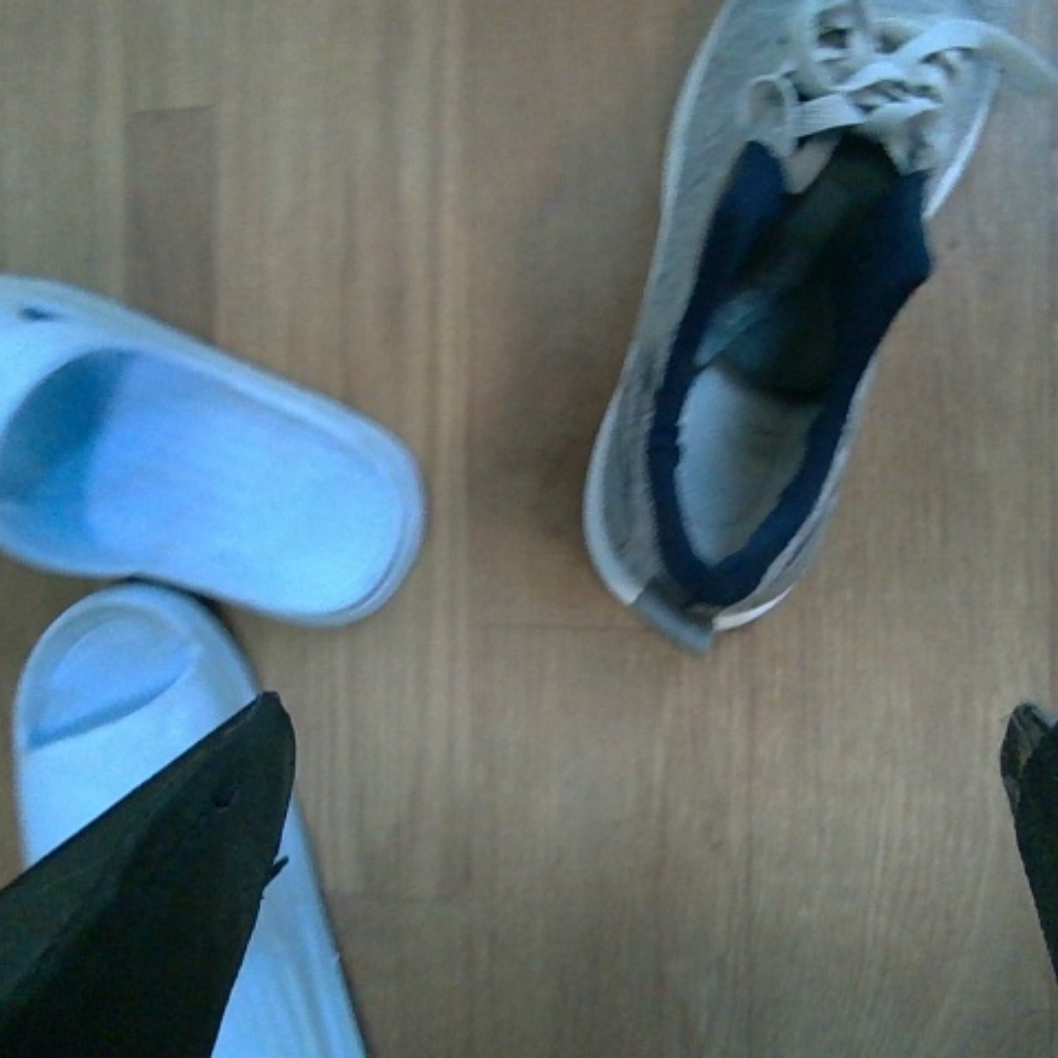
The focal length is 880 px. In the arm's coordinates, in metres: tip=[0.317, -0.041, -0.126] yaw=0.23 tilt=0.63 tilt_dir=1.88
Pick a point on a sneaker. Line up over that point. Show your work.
Sneaker: at (832, 115)
Where the gripper would land: (614, 663)
Error right in the image ≈ 0.052 m
Error up in the image ≈ 0.142 m
Image right, in the arm's axes = (cos(yaw), sin(yaw)) = (cos(0.23), sin(0.23)) = (0.974, 0.228)
Image up, in the arm's axes = (-sin(yaw), cos(yaw)) = (-0.228, 0.974)
Move = error right × image right + error up × image up = 0.052 × (0.974, 0.228) + 0.142 × (-0.228, 0.974) = (0.018, 0.150) m
New position = tip + move = (0.317, -0.041) + (0.018, 0.150) = (0.335, 0.109) m
Distance to move = √(0.018² + 0.150²) = 0.151 m
Lined up to begin with (within 0.02 m)? 0.151 ≥ 0.02, so no
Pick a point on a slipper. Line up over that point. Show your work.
Slipper: at (135, 479)
Where the gripper would land: (614, 663)
Error right in the image ≈ -0.182 m
Error up in the image ≈ 0.066 m
Image right, in the arm's axes = (cos(yaw), sin(yaw)) = (cos(0.23), sin(0.23)) = (0.974, 0.228)
Image up, in the arm's axes = (-sin(yaw), cos(yaw)) = (-0.228, 0.974)
Move = error right × image right + error up × image up = -0.182 × (0.974, 0.228) + 0.066 × (-0.228, 0.974) = (-0.192, 0.023) m
New position = tip + move = (0.317, -0.041) + (-0.192, 0.023) = (0.125, -0.018) m
Distance to move = √((-0.192)² + 0.023²) = 0.193 m
Lined up to begin with (within 0.02 m)? 0.193 ≥ 0.02, so no
